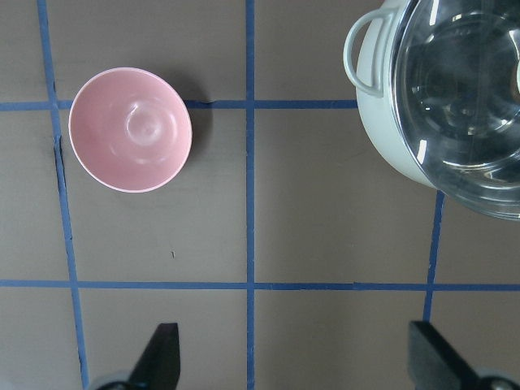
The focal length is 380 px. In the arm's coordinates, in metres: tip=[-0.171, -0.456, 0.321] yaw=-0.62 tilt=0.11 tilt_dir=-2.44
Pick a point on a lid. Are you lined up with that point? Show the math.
Lid: pixel (456, 71)
Going straight down, the gripper lands at: (278, 188)
Error right in the picture ≈ 0.189 m
Error up in the picture ≈ 0.134 m
Picture right, in the arm's axes = (cos(yaw), sin(yaw)) = (cos(-0.62), sin(-0.62)) = (0.814, -0.581)
Picture up, in the arm's axes = (-sin(yaw), cos(yaw)) = (0.581, 0.814)
Move = error right × picture right + error up × picture up = 0.189 × (0.814, -0.581) + 0.134 × (0.581, 0.814) = (0.232, -0.001) m
Goal = tip + move = (-0.171, -0.456) + (0.232, -0.001) = (0.061, -0.457) m
Distance to move = √(0.232² + (-0.001)²) = 0.232 m
Lined up (within 0.02 m)? 0.232 ≥ 0.02, so no
